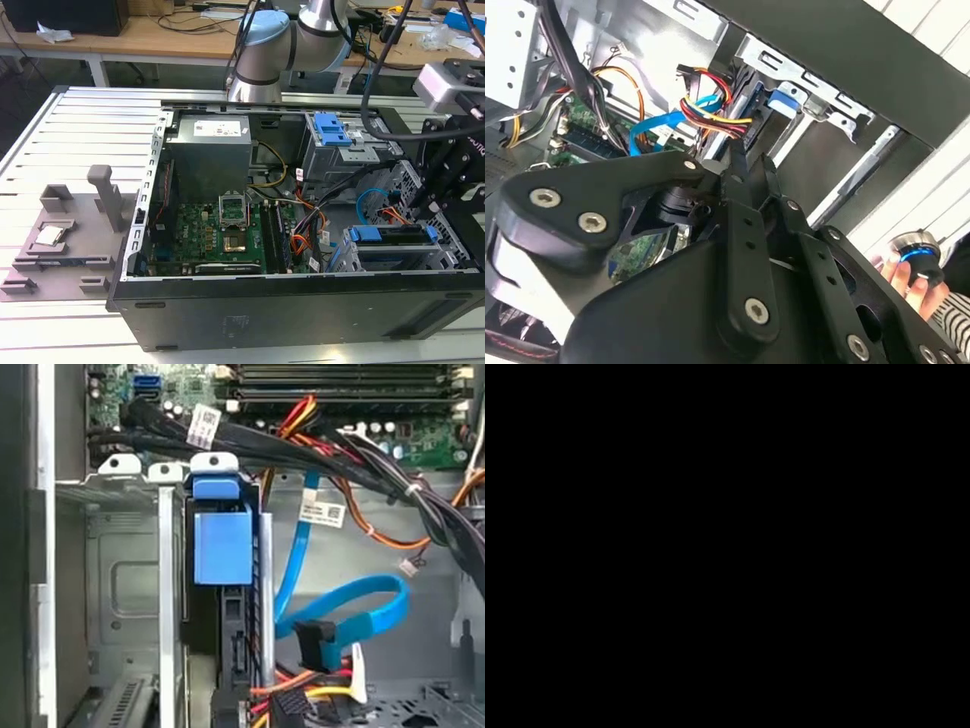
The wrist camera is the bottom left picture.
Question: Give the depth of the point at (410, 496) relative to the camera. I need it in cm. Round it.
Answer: 27

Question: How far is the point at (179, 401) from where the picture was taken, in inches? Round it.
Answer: 13

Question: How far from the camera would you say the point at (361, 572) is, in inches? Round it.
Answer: 14

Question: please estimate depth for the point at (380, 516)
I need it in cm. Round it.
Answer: 35

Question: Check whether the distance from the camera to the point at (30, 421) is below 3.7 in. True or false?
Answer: False.

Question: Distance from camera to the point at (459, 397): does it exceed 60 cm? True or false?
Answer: False.

